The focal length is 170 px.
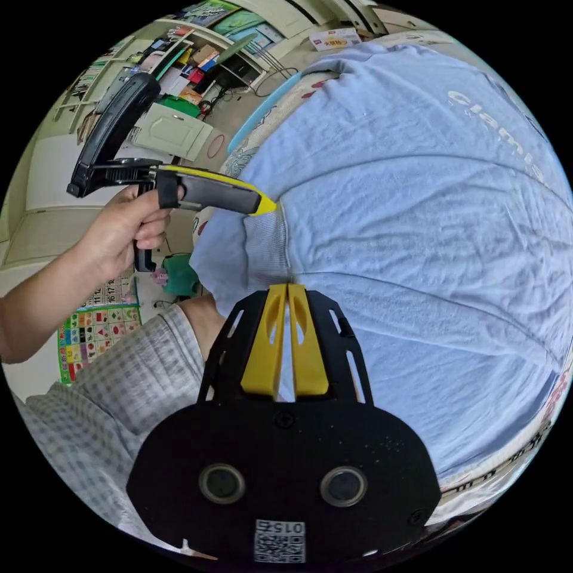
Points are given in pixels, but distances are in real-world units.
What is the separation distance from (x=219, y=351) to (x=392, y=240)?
0.18 m

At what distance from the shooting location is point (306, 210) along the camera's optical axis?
0.613ft

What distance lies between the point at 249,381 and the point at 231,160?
405 mm

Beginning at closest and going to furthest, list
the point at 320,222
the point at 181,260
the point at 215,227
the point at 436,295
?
the point at 436,295
the point at 320,222
the point at 215,227
the point at 181,260

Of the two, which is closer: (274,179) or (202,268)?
(274,179)

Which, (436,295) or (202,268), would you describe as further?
(202,268)

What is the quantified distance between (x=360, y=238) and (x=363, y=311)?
0.08 metres

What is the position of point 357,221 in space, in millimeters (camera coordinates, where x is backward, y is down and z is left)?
(-163, -74, -73)

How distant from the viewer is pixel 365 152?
0.14 m

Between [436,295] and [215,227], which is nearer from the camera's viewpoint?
[436,295]

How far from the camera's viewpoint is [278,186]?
0.21 metres

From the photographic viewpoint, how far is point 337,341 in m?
0.08

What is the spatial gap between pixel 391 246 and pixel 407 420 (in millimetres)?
223

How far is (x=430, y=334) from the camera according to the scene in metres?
0.14

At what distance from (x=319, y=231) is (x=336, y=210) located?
0.104 feet

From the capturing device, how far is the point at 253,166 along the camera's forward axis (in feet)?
0.72

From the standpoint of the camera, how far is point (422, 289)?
5.42 inches

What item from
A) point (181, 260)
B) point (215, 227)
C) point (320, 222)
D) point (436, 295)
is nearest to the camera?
point (436, 295)

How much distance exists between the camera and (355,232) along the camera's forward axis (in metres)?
0.17

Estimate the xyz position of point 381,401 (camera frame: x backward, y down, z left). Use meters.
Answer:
(-0.167, 0.141, -0.117)

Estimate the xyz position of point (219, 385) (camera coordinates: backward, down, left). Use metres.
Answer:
(-0.059, 0.038, 0.028)

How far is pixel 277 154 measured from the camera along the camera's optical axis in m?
0.20

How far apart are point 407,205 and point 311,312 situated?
153 mm
